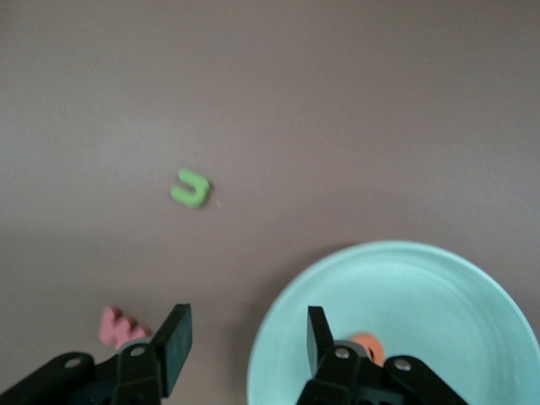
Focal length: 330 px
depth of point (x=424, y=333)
It's roughly 23.6 cm from the lens.
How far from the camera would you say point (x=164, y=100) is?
Its depth is about 25.6 cm.
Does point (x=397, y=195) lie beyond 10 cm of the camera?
Yes
